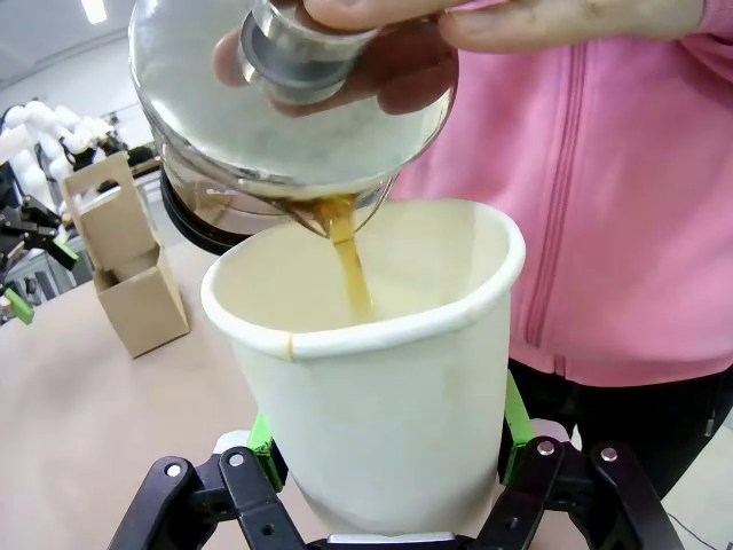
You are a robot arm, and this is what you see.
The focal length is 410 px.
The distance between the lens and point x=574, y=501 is 8.6 cm.
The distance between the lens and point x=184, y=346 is 44.8 cm.
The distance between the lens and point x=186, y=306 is 53.2 cm.
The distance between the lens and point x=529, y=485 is 8.2 cm.
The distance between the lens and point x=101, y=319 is 55.2 cm.
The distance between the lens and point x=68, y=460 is 30.1 cm.
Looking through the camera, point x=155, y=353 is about 44.3 cm away.
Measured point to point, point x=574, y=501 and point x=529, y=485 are 1.9 cm apart.
